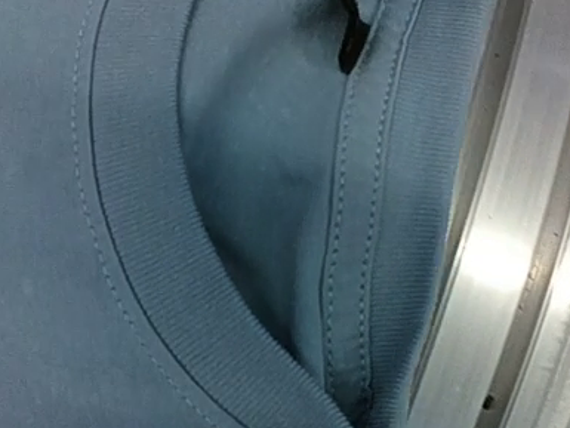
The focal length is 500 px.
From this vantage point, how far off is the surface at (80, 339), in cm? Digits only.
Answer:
10.0
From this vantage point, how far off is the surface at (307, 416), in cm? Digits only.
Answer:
9.4
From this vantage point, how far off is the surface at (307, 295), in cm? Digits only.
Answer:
10.4
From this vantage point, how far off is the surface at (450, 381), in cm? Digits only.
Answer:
11.4
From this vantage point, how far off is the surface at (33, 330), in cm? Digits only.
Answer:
9.9
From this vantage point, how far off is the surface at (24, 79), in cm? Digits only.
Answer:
10.0
